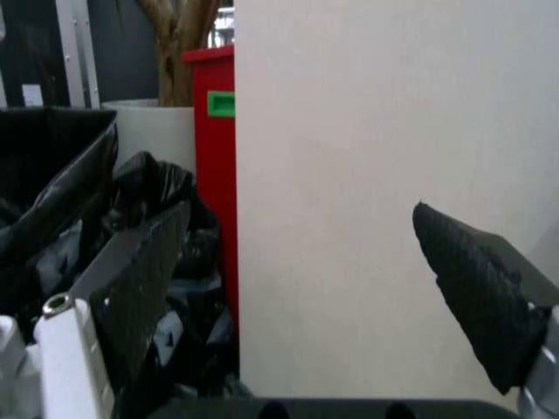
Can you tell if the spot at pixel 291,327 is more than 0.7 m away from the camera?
no
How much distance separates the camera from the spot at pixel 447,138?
~0.362 m
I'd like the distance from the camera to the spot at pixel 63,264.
~0.373 m
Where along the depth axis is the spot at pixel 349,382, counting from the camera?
~0.479 m
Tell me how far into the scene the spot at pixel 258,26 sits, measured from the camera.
~0.406 m
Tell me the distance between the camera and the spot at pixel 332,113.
~0.400 m
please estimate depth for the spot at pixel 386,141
~0.385 m
